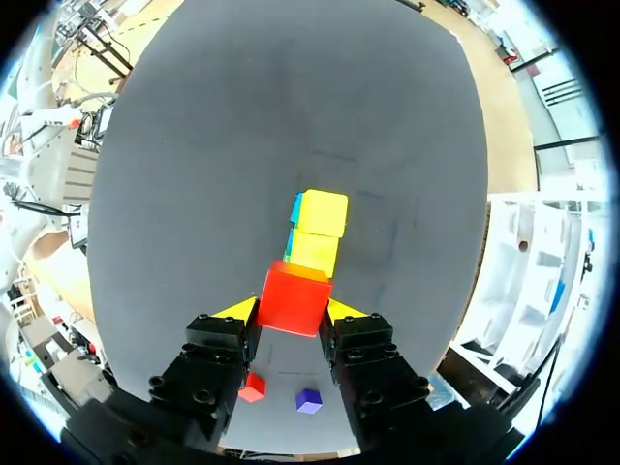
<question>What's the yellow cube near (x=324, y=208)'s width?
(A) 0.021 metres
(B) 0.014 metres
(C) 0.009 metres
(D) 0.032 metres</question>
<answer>(D)</answer>
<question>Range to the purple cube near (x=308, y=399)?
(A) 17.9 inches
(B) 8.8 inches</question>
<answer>(B)</answer>
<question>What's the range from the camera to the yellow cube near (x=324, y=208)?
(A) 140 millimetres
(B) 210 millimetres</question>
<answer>(A)</answer>
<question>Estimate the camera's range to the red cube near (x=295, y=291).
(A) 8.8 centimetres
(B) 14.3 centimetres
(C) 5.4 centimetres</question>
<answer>(A)</answer>
